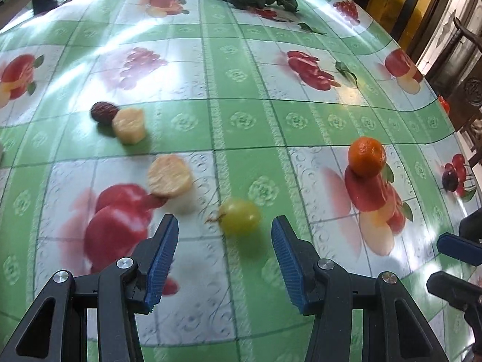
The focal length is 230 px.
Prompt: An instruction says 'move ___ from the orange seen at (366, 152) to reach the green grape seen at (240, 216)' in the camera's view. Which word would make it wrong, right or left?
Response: right

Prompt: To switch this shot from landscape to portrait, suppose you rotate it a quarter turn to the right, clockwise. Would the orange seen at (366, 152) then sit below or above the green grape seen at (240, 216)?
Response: below

